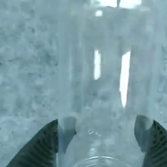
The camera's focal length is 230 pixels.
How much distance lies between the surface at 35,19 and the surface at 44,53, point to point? 20 mm.
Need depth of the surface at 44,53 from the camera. 140 mm.
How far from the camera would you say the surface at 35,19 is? 137 mm.
